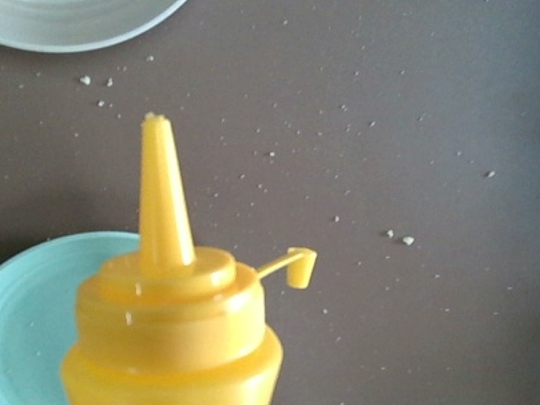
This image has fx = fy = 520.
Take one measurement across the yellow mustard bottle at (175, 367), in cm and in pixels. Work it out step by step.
True size: about 3.8 cm
Edge pixels: (78, 341), (270, 393)
Size in pixels = sqrt((270 - 78)^2 + (393 - 341)^2) = 199 px
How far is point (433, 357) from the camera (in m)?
0.449
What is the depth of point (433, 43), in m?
0.332
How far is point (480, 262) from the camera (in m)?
0.418
